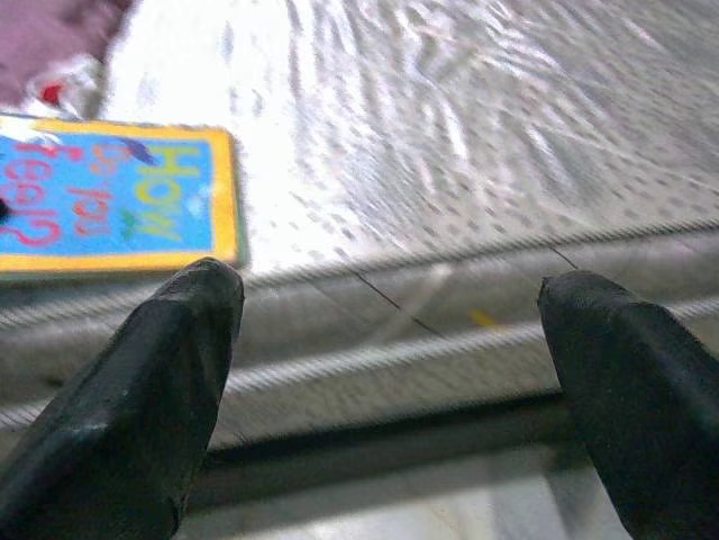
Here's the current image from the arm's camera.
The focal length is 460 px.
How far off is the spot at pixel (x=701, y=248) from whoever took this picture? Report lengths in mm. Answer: 343 millimetres
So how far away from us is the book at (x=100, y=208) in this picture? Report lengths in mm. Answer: 323 millimetres
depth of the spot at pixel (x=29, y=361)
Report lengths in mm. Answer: 287 millimetres
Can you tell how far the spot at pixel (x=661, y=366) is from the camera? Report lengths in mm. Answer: 64 millimetres
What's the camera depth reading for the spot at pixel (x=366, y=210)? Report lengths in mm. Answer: 347 millimetres
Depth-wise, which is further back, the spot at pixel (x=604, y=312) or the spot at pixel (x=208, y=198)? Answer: The spot at pixel (x=208, y=198)
